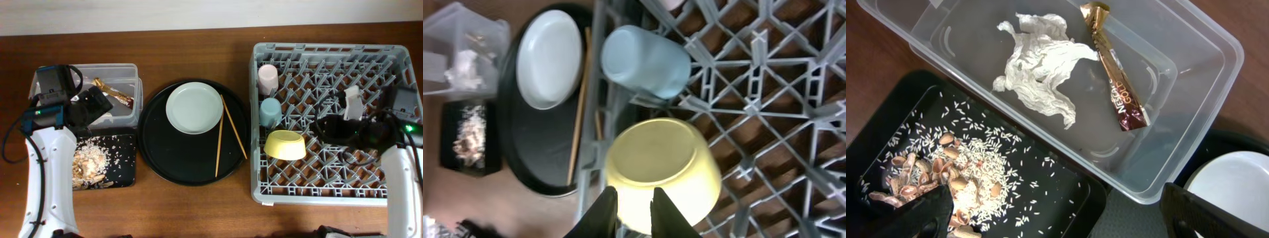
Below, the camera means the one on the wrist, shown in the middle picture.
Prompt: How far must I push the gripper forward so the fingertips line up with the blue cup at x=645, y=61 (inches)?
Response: Still 5.5 in.

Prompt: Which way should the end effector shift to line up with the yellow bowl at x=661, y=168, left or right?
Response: My answer: right.

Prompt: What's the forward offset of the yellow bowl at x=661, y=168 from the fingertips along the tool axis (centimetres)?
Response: Something like 8.1 cm.

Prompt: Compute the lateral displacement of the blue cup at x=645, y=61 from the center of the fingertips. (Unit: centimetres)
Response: It comes to 1.1 cm to the right.

